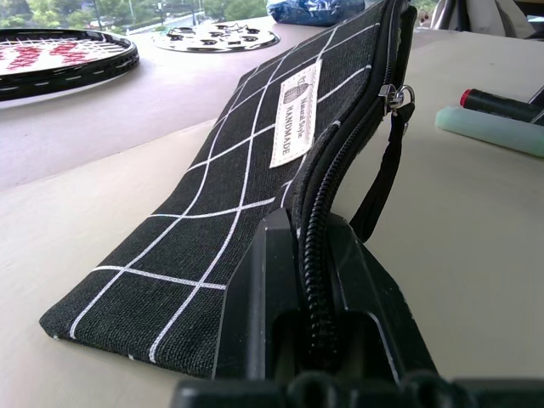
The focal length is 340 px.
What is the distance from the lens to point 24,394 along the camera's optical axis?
0.10 m

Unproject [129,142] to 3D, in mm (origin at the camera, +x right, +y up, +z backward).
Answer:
(-102, 46, -241)

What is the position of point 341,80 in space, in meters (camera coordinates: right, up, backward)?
(0.027, 0.049, -0.131)

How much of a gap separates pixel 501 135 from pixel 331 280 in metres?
0.25

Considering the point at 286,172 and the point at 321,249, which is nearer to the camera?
the point at 321,249

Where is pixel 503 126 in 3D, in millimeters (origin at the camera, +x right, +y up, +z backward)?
(172, 59, -245)

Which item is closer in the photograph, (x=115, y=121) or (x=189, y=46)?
(x=115, y=121)

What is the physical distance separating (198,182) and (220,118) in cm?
6.8

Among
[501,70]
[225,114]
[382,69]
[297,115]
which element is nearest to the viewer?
[382,69]

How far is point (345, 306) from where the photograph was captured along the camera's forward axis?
0.06m

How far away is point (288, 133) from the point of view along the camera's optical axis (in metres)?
0.15

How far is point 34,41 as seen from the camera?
0.38m

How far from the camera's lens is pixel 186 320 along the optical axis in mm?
108

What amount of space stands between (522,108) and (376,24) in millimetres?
221

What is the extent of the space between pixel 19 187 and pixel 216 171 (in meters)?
0.12

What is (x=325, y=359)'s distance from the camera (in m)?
0.06

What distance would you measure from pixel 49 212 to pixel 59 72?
169 millimetres

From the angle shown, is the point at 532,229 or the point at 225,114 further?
the point at 225,114

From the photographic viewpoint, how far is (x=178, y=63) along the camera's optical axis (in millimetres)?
407

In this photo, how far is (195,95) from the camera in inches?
12.55

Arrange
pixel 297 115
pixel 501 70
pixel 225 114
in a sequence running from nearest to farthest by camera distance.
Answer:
pixel 297 115
pixel 225 114
pixel 501 70

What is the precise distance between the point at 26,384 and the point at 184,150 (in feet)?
0.53

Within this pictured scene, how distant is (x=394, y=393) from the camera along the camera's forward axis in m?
0.05
